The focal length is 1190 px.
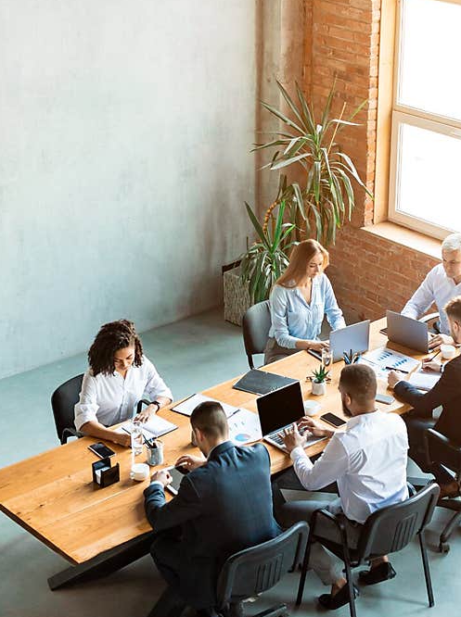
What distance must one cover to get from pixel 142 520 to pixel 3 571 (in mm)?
1355

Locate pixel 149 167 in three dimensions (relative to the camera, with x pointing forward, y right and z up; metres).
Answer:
(8.90, -0.60, 1.05)

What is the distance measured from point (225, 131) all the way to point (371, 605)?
14.4 feet

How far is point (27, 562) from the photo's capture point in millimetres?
6435

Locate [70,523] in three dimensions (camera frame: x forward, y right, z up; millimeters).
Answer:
(5365, -719, -972)

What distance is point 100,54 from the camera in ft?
27.4

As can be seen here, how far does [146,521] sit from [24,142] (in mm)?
3611

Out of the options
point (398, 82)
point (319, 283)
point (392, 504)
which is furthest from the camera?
point (398, 82)

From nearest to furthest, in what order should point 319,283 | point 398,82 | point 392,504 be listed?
point 392,504 → point 319,283 → point 398,82

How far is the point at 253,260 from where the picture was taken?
8992 millimetres

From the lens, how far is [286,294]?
23.8 ft

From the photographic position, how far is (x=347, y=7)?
886cm

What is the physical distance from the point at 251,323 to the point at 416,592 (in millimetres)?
1987

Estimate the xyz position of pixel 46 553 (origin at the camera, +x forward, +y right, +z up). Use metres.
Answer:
(6.51, -1.00, -1.34)

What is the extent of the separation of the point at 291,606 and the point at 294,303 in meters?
2.00

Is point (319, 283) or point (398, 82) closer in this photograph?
point (319, 283)

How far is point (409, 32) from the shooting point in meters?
8.81

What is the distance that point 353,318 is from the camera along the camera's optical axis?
31.0 ft

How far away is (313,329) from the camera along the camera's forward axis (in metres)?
7.40

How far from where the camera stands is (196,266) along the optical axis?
9.46 m

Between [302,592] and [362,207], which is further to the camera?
[362,207]

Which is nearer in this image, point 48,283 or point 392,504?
point 392,504

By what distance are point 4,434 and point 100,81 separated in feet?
8.36
